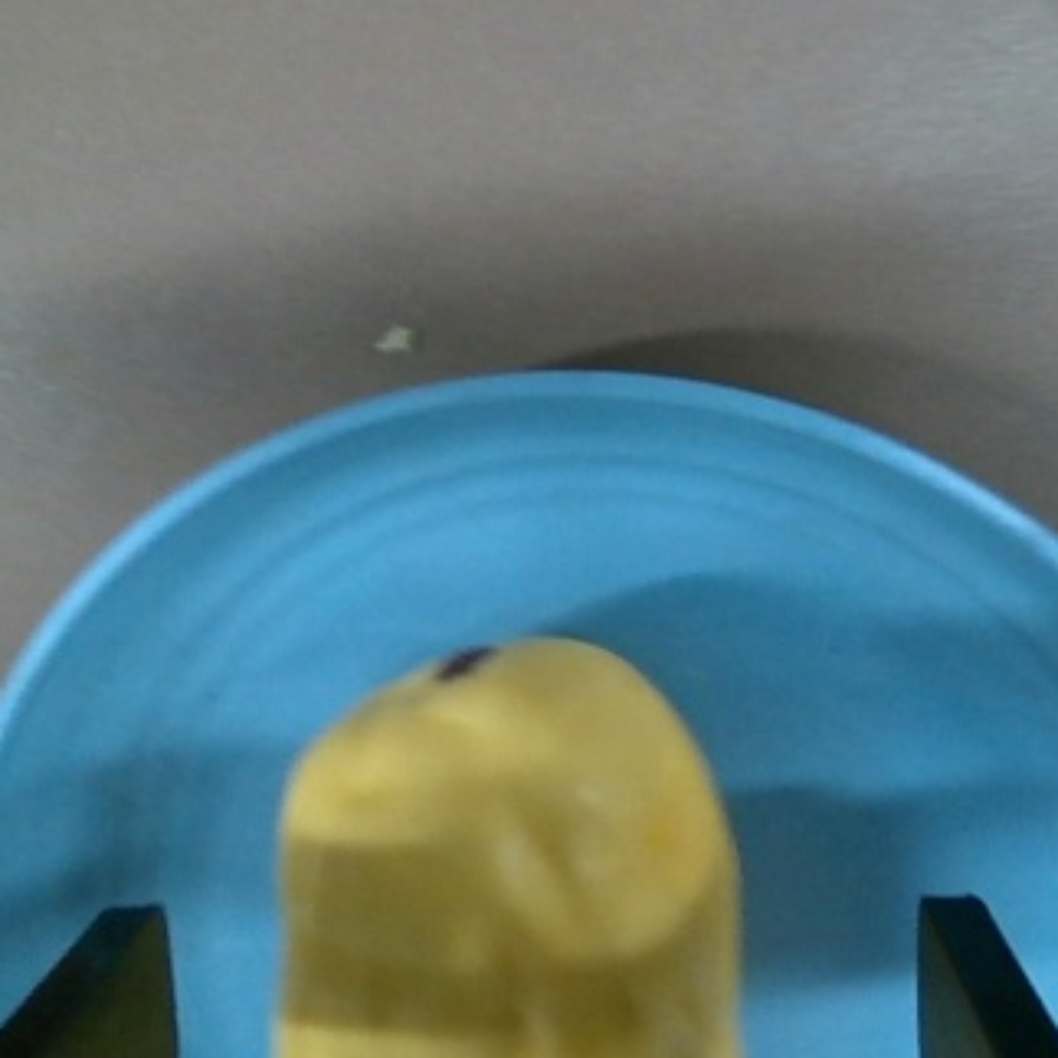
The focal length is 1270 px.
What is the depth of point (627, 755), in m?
0.15
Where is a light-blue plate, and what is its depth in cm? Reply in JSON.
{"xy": [1013, 761], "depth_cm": 17.5}
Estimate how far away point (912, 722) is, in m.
0.18
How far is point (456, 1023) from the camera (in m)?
0.15
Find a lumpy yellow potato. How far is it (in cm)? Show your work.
Location: (515, 935)
Edge pixels: (283, 943), (741, 943)
Span in pixels = 741 − 283 = 458 px
Actual span ≈ 5.7 cm
Depth = focal length × actual span / span in pixels = 1270 × 5.7 / 458 = 15.8 cm
